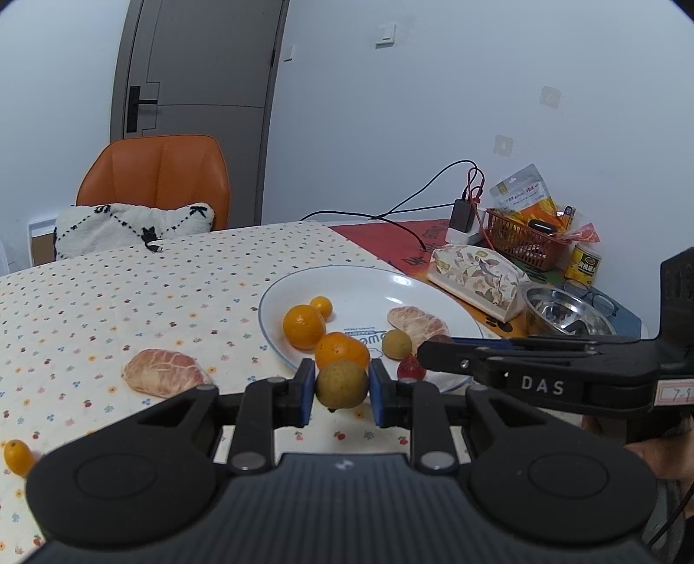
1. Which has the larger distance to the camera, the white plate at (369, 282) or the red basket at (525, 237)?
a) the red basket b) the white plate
a
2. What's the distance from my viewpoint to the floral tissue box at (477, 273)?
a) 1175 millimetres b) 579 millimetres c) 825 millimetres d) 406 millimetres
d
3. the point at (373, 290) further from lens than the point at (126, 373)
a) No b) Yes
b
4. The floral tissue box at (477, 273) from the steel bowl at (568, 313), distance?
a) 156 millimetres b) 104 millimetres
a
